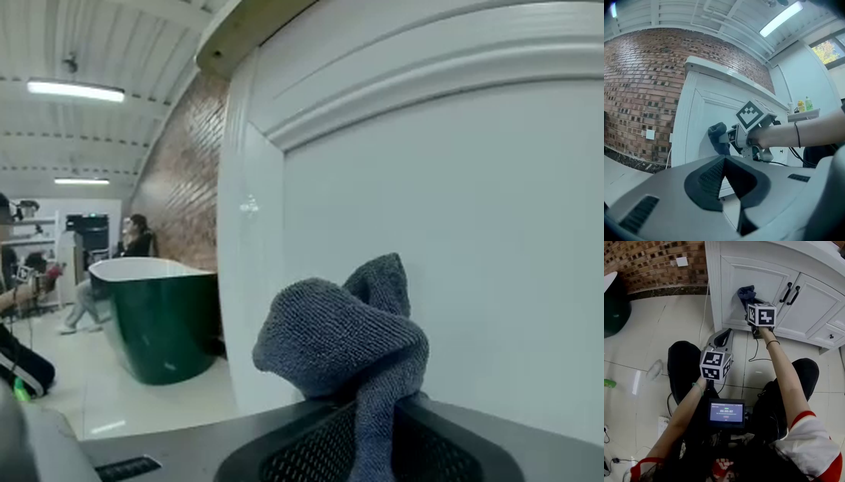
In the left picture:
Prompt: From this vantage point, how far off is the point at <345, 90>? Give it in mm. Format: JSON
Response: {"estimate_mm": 135}

Prompt: Need depth of the cloth at <342, 331> from the camera. Give it in mm. Format: JSON
Response: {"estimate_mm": 82}

Prompt: How far is the point at <309, 224> from me, looking through this camera? Give it in mm. Format: JSON
Response: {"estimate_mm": 153}

Prompt: The point at <350, 193> — depth? Give it in mm. Format: JSON
Response: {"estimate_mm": 130}

Prompt: From where the camera stands, is the point at <165, 195> or the point at <511, 345> closer? Format: JSON
Response: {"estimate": "point at <511, 345>"}

Prompt: What is the distance between the camera and the point at <438, 422>? Give it in mm. Format: JSON
Response: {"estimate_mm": 54}

